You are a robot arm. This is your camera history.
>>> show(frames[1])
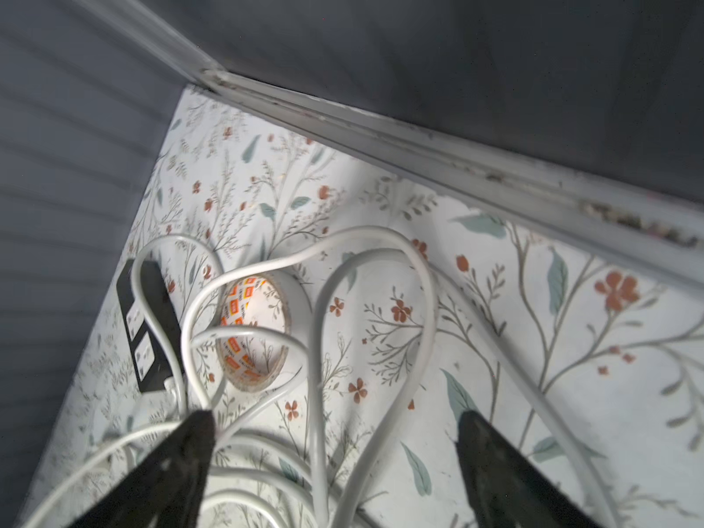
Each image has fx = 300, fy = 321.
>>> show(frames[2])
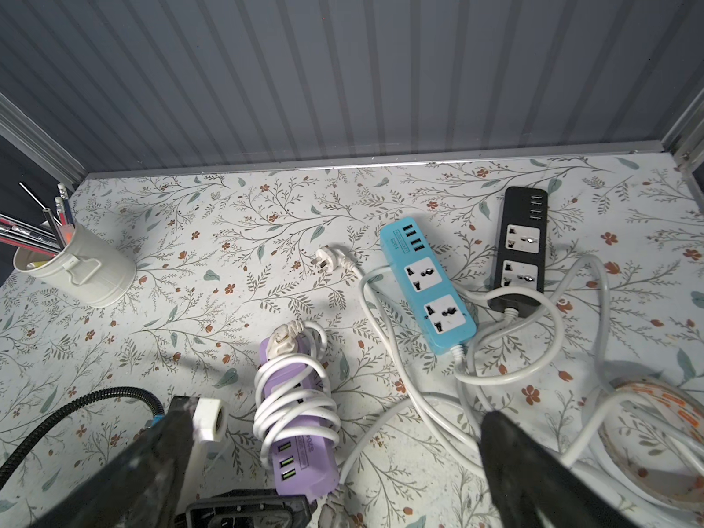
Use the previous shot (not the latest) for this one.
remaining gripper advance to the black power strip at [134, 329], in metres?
0.201m
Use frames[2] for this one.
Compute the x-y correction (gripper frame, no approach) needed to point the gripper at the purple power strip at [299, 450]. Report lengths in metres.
0.036m to the left, 0.171m down
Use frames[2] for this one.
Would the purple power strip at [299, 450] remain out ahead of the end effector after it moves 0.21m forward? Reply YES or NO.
NO
